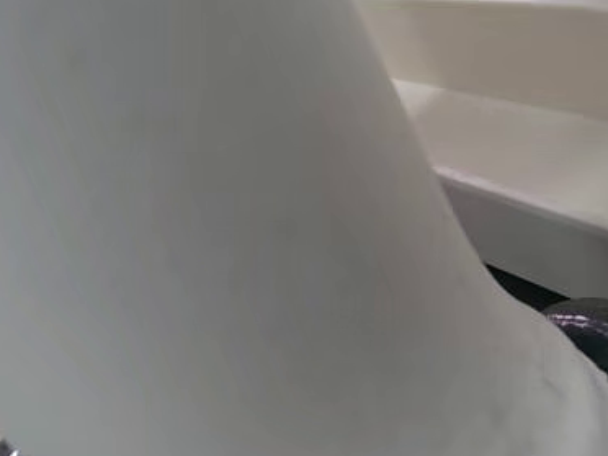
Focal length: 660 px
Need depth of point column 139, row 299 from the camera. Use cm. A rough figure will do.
around 6 cm
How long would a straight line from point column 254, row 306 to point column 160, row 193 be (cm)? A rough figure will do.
around 2 cm
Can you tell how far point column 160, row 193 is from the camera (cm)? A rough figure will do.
around 5 cm
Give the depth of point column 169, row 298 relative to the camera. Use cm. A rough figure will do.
around 6 cm
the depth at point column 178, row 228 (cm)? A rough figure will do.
around 5 cm
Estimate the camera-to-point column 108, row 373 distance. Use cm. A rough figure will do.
around 6 cm
